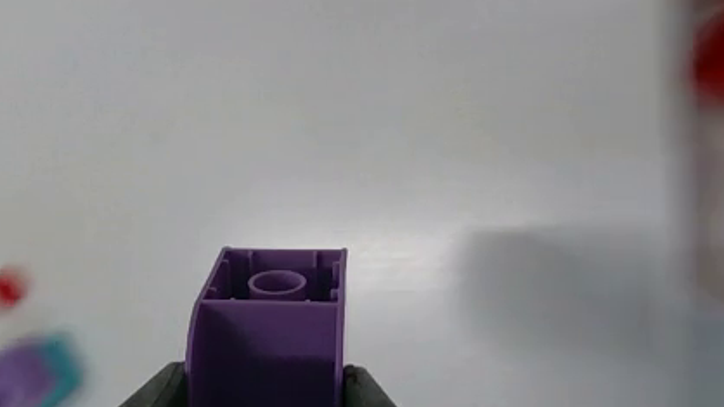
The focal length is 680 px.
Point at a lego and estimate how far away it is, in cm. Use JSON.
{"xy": [264, 361], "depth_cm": 14.2}
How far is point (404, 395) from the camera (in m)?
0.294
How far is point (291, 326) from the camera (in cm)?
14.3
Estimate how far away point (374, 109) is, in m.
0.292
